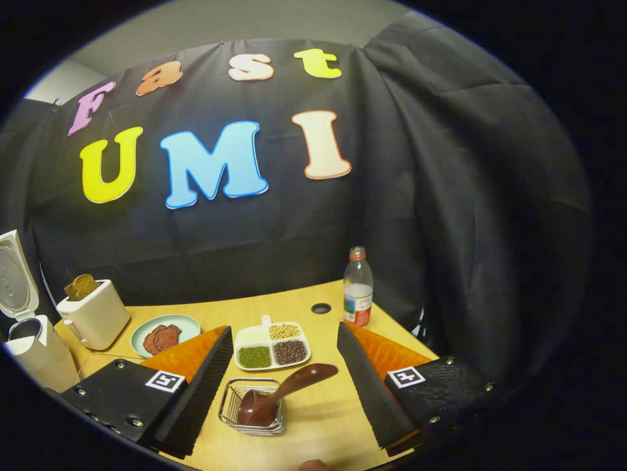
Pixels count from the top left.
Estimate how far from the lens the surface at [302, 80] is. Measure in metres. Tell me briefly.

Estimated at 0.610 m.

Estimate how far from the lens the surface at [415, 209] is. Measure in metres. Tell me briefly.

Estimated at 0.648 m.

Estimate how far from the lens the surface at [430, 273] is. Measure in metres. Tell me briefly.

Estimated at 0.632 m.

